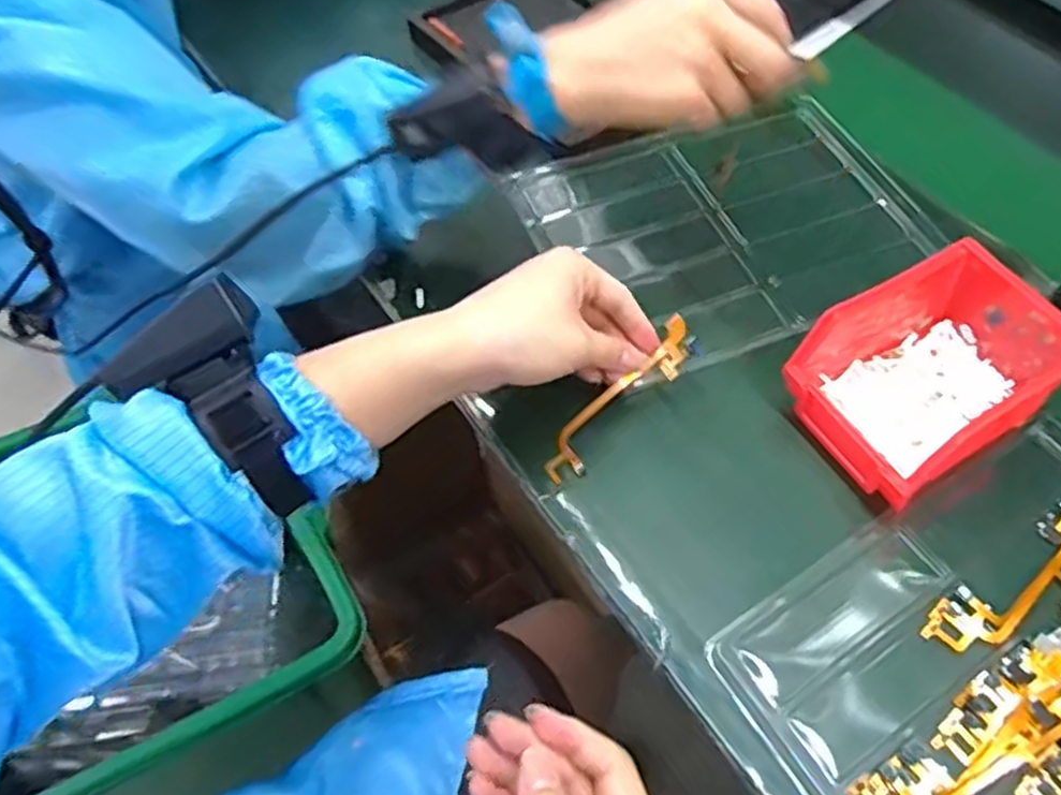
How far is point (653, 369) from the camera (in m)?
0.463
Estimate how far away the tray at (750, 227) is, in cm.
57.1
